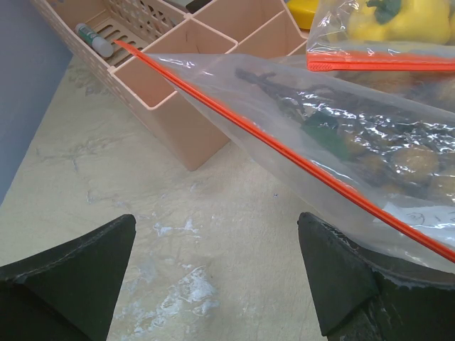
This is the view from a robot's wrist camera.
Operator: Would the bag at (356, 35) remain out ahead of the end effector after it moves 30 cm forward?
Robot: No.
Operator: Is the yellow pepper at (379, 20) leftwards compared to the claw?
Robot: No.
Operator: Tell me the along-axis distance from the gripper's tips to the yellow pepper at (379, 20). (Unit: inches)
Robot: 6.1 in.
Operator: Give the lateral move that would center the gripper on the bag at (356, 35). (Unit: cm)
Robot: 11.3 cm right.
